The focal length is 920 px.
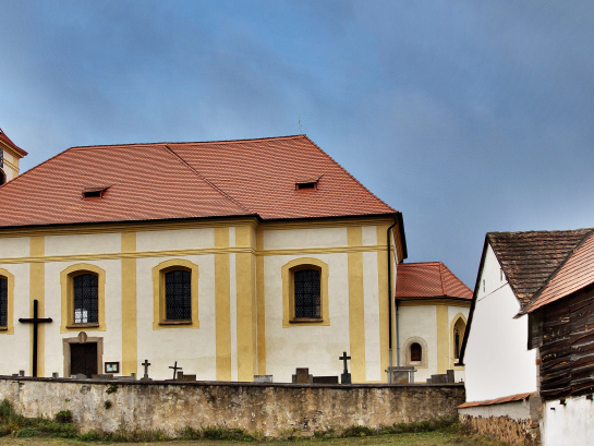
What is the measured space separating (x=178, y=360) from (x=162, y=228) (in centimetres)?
445

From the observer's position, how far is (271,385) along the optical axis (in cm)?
2191

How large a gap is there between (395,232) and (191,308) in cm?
734

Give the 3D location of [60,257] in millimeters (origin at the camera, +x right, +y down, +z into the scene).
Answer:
(-8065, 1184, 31061)

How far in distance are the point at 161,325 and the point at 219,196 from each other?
15.7 feet

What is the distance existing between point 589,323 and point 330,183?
52.6ft

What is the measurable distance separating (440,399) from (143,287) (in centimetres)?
1227

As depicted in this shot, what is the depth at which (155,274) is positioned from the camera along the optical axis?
30.6 metres

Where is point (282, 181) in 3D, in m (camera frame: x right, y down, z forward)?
(-0.51, -1.45, 32.53)

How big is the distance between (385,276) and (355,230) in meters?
1.83

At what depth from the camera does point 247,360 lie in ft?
96.0

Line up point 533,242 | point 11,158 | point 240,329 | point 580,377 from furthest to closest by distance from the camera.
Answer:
point 11,158
point 240,329
point 533,242
point 580,377

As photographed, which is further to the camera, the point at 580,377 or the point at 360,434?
the point at 360,434

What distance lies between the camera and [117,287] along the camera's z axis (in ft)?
101

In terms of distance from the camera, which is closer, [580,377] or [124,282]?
[580,377]

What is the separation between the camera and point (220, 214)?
3036cm

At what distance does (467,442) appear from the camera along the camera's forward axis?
19.6 meters

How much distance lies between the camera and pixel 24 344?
30586mm

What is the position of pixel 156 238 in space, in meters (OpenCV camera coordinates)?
(-4.73, 0.51, 30.86)

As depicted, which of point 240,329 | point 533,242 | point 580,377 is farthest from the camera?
point 240,329

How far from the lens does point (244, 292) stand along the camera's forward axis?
2987 centimetres

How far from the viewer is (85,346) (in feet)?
99.9
